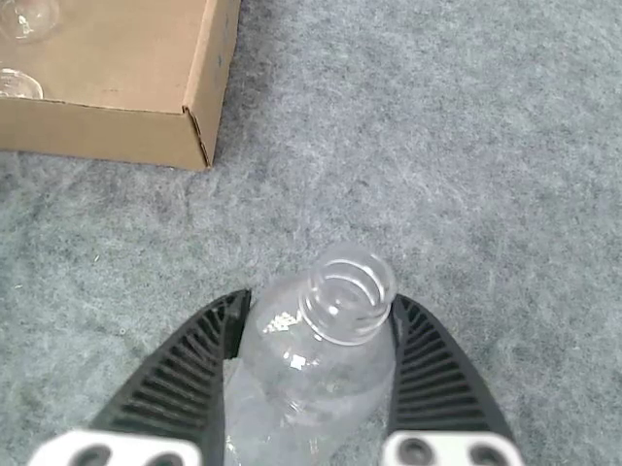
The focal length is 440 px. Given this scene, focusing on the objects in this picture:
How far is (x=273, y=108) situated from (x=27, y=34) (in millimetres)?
135

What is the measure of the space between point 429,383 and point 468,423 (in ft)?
0.044

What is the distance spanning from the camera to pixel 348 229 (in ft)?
0.696

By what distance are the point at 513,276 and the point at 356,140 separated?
10.2 centimetres

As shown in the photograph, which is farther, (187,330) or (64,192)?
(64,192)

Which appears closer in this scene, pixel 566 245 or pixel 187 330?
pixel 187 330

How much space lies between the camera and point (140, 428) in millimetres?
80

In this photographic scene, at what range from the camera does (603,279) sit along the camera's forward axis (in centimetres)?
21.5

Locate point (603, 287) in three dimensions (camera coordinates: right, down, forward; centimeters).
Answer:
(14.3, 2.7, 21.4)

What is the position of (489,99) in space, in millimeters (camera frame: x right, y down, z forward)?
(100, -72, 242)

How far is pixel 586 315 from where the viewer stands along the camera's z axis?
209 millimetres

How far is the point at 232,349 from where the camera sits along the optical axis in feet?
0.403

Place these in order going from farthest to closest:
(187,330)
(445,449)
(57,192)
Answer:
(57,192) > (187,330) > (445,449)

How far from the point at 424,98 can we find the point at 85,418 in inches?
8.72

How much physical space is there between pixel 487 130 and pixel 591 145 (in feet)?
0.188

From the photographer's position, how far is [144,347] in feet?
0.621

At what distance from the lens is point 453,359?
10.0 centimetres

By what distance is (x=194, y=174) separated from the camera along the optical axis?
0.215 meters

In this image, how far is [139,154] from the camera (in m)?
0.204

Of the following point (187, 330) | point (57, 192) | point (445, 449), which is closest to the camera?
point (445, 449)

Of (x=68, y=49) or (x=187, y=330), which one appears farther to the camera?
(x=68, y=49)

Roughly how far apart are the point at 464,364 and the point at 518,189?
0.156 meters

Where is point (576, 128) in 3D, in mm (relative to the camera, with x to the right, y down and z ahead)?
(147, -56, 240)
